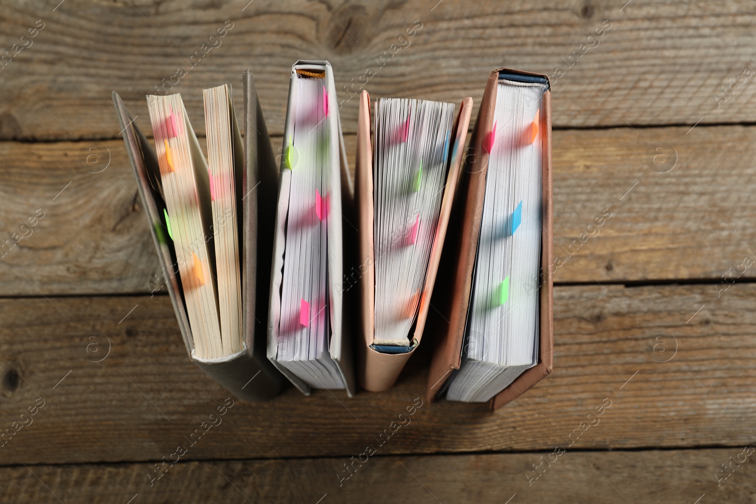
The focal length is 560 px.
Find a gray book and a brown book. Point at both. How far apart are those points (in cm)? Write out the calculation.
Gray book: pixel (253, 247), depth ≈ 25.8 cm
Brown book: pixel (467, 249), depth ≈ 25.6 cm
Offset in the image plane ≈ 9.9 cm
Depth offset = 25.8 − 25.6 = 0.2 cm
Distance = √(offset in the image plane² + depth offset²) = √(9.9² + 0.2²) = 9.9 cm
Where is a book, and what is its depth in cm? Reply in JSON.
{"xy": [501, 253], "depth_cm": 26.7}
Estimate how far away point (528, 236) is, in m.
0.267
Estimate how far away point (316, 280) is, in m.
0.266
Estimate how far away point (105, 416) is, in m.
0.366
